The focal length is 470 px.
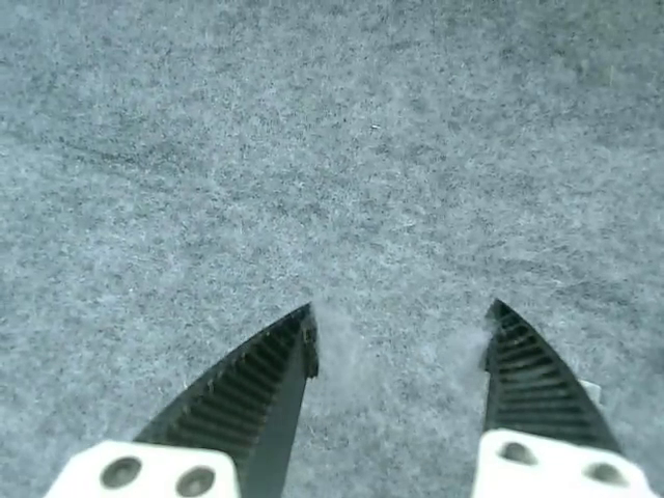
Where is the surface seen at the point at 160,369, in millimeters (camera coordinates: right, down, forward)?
(-60, 42, 164)

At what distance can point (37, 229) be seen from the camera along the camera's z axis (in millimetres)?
175

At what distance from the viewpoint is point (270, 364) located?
0.356 feet

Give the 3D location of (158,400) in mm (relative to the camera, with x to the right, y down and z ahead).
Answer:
(-60, 52, 162)

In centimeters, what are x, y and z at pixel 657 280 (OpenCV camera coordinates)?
(12.2, 1.2, 17.6)

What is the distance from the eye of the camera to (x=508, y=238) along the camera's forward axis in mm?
178

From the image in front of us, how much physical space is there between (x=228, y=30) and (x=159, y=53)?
0.030 metres

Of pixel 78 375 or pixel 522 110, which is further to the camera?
pixel 522 110

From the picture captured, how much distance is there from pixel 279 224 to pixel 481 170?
8.2cm

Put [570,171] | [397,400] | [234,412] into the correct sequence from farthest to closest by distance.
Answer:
1. [570,171]
2. [397,400]
3. [234,412]

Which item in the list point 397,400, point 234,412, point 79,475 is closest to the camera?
point 79,475

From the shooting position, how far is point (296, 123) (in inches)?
7.36

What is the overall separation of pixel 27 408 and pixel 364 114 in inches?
6.41

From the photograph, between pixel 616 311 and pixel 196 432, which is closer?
pixel 196 432

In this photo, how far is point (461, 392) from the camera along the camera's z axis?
165 mm

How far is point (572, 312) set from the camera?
173 millimetres

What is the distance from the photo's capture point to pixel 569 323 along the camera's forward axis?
17.2cm

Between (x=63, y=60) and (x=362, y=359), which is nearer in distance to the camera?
(x=362, y=359)

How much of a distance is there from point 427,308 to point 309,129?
0.084 metres

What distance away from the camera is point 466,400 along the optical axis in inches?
6.46

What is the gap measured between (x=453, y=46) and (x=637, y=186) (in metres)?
0.092

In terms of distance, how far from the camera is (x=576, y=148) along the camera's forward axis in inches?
7.36

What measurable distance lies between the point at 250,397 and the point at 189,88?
139 millimetres
